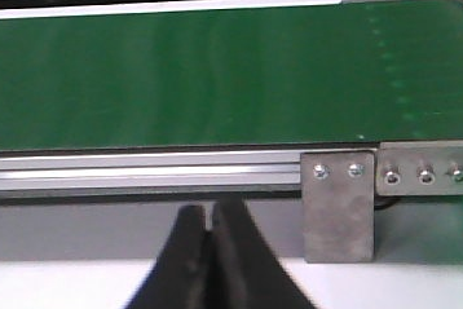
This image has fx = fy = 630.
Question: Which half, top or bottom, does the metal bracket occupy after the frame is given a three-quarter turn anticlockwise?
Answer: bottom

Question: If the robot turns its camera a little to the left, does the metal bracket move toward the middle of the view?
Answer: no

